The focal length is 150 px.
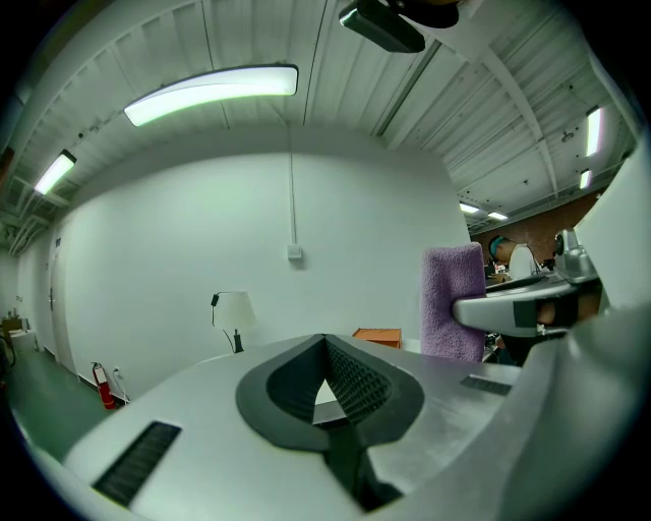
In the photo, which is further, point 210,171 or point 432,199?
point 432,199

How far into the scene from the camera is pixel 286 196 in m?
1.03

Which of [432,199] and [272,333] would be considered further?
[432,199]

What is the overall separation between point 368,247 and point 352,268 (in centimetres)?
20.1

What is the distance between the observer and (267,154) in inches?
41.67

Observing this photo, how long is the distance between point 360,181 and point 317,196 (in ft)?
1.35

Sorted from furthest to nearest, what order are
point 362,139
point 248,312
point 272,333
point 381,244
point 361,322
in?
point 362,139
point 381,244
point 361,322
point 272,333
point 248,312

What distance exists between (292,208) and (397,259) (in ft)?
2.85

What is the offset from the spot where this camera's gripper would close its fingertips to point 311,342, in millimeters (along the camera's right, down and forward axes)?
(-15, 2, -14)

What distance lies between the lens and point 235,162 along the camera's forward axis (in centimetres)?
99.6

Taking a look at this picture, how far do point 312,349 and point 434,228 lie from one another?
5.370ft

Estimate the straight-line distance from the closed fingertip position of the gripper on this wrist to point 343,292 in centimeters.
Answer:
91.4

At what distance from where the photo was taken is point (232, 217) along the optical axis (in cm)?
93.5

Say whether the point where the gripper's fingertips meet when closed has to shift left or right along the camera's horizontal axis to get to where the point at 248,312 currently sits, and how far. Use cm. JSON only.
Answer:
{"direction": "left", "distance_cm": 37.6}

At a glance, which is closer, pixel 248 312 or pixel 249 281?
pixel 248 312

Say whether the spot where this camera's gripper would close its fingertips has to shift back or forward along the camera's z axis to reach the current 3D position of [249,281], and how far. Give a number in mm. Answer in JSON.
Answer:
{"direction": "forward", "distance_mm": 790}

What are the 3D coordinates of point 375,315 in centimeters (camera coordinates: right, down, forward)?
(37.3, 39.4, 101.9)

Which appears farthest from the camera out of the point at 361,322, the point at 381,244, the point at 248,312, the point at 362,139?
the point at 362,139

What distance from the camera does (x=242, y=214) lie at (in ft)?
3.12

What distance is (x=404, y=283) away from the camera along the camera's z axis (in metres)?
1.10

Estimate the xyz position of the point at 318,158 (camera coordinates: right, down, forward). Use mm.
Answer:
(-33, -849, 1142)

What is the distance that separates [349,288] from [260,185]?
3.156 ft

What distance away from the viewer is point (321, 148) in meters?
1.17

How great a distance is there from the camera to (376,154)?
50.67 inches

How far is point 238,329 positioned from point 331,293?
58.3 cm

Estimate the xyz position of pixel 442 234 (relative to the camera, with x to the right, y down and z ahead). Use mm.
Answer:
(1182, -254, 1283)

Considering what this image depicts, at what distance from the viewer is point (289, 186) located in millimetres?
1048
